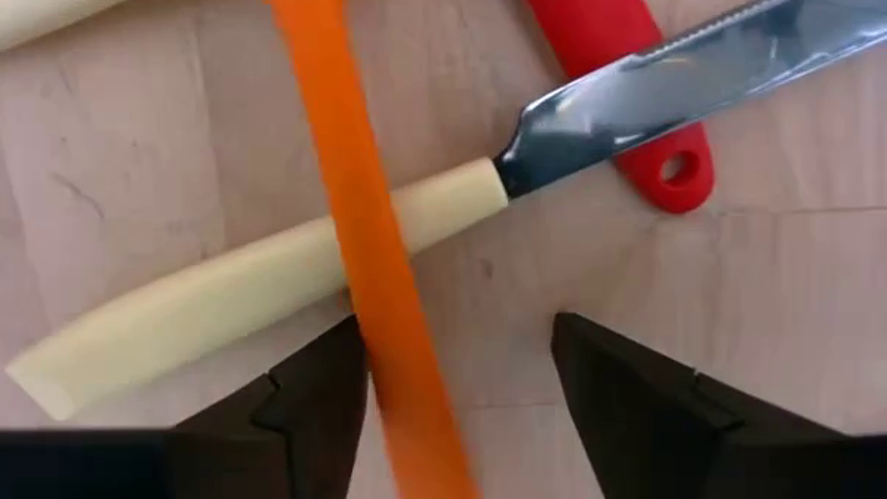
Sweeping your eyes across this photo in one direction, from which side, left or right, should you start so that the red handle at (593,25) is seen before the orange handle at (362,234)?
Right.
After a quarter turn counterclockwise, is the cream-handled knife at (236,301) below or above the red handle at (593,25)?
Below.
